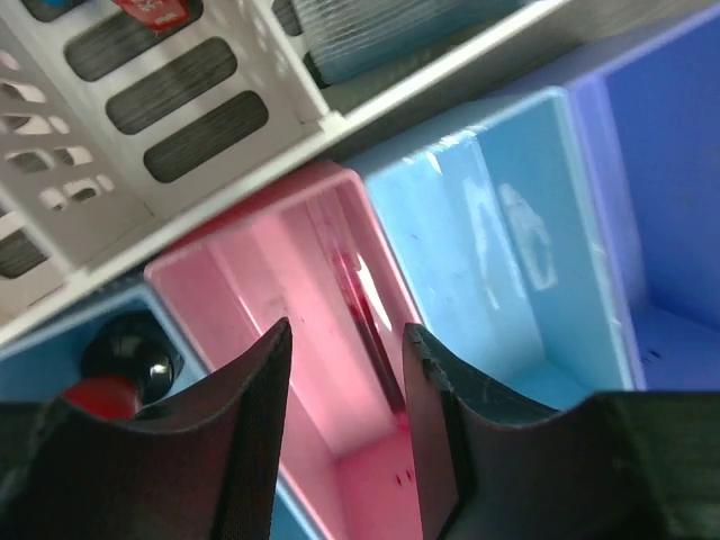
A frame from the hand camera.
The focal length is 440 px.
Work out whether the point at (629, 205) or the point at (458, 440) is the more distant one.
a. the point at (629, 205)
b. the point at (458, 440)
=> a
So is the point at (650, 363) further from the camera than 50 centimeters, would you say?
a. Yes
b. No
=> b
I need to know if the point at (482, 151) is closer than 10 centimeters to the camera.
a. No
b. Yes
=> a
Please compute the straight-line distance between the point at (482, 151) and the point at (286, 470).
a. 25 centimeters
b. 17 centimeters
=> b
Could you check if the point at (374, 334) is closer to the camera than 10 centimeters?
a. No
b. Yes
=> a
